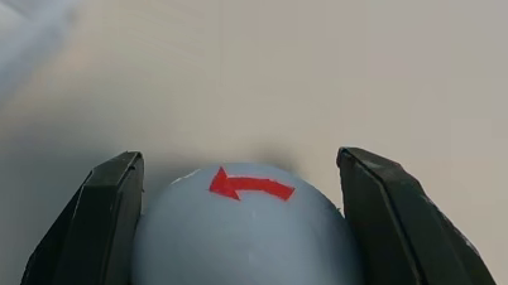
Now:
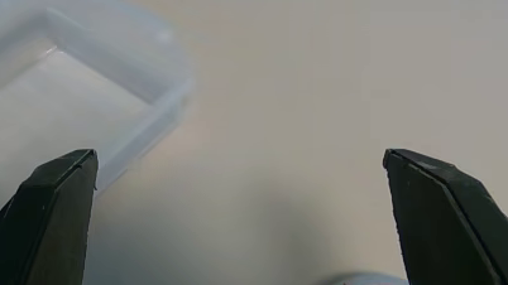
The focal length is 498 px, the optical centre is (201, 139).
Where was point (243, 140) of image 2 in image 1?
[138, 63]
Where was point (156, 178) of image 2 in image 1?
[30, 108]
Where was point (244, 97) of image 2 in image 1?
[142, 12]
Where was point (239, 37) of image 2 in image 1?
out of view
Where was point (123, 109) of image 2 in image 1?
out of view
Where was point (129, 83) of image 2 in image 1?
out of view
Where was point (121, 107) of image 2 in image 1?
out of view
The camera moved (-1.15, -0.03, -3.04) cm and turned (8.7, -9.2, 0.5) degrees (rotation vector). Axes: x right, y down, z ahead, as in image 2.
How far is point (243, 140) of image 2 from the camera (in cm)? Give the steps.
Same point in image 1: (138, 63)
Lens distortion: small
Corrected for the turn = (138, 63) rotated by (-8.7, 9.2, -0.5) degrees = (218, 140)
Disparity in x = 218 − 243 = -25 px
Pixels from centre = 218 − 201 = 17 px
Depth = (focal length × move right − pixels from centre × move ahead) ÷ disparity = (498 × (-1.15) − 17 × (-3.04)) ÷ (-25) = (-572.7 − (-51.68)) ÷ (-25) = -521.02 ÷ (-25) = 20.8 cm
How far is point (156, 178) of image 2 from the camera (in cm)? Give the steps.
Same point in image 1: (30, 108)
Lens distortion: small
Corrected for the turn = (30, 108) rotated by (-8.7, 9.2, -0.5) degrees = (115, 185)
Disparity in x = 115 − 156 = -41 px
Pixels from centre = 115 − 201 = -86 px
Depth = (focal length × move right − pixels from centre × move ahead) ÷ disparity = (498 × (-1.15) − (-86) × (-3.04)) ÷ (-41) = (-572.7 − 261.44) ÷ (-41) = -834.14 ÷ (-41) = 20.3 cm
